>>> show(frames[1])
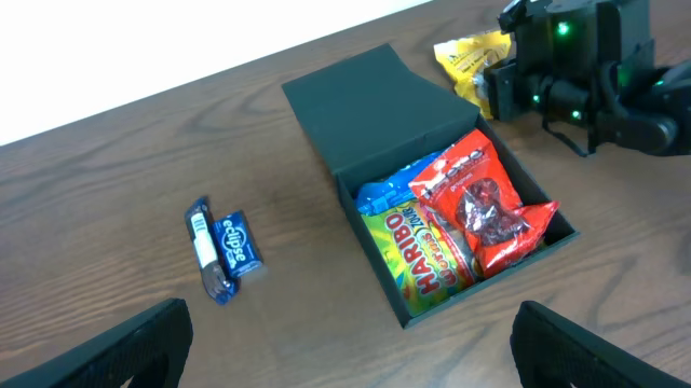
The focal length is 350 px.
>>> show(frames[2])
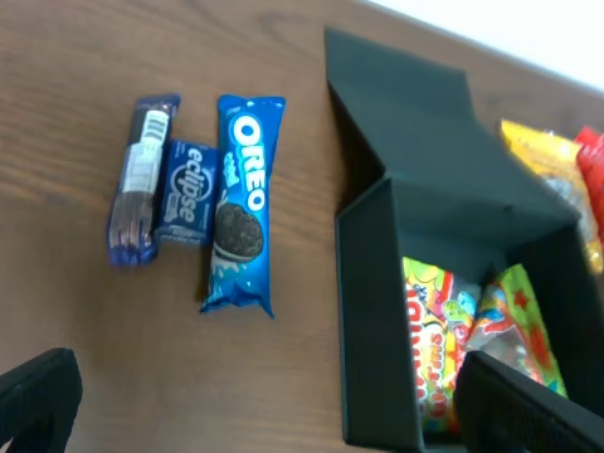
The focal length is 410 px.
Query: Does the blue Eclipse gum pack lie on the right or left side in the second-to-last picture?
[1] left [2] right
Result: [1]
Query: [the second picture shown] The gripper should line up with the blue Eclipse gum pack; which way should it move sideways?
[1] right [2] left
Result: [2]
